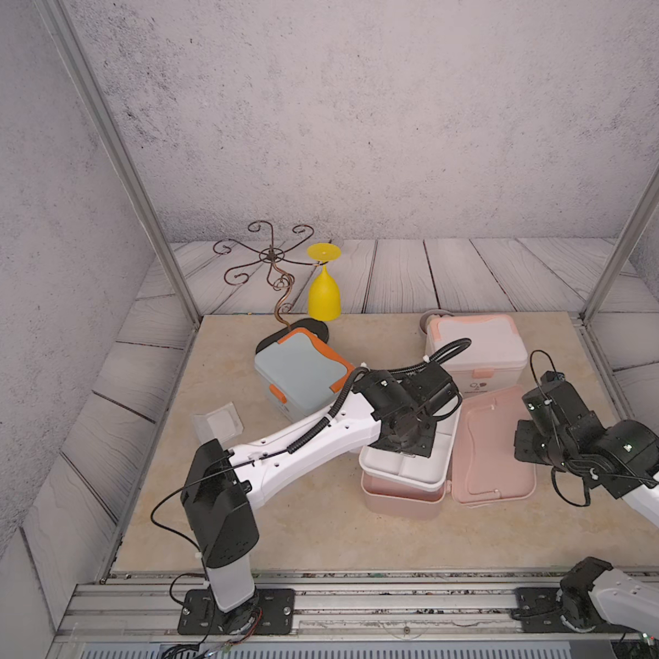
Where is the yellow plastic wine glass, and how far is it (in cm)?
(325, 301), 98.3 cm
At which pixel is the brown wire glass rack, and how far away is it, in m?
(273, 256), 0.924 m
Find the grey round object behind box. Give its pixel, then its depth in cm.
(424, 315), 114.6 cm
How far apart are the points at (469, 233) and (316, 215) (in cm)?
39.4
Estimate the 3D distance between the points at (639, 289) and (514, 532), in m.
0.674
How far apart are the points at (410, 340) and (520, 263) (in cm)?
36.8
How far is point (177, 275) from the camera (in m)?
1.131
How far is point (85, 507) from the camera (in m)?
0.796
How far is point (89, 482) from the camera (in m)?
0.803
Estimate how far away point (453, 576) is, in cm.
81.2
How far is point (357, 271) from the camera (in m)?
1.150
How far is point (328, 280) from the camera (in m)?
0.958
